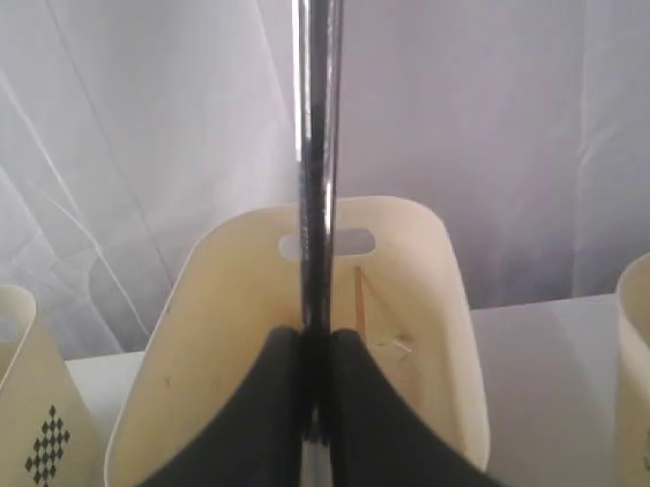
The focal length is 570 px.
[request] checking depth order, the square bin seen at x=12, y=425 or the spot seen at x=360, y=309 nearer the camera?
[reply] the square bin
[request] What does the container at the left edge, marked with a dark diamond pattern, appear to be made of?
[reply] It appears to be made of plastic.
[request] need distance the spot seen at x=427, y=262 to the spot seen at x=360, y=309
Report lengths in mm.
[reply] 94 millimeters
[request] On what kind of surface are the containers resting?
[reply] A flat white surface
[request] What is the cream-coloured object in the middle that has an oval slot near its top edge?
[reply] It is an open bin with a handle hole.
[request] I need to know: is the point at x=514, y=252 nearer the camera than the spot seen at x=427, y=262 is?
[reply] no
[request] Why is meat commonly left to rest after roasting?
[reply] Resting allows the meat to retain more of its juices when it is carved.
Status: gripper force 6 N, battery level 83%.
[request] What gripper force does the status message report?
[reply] The reported gripper force is 6 N.
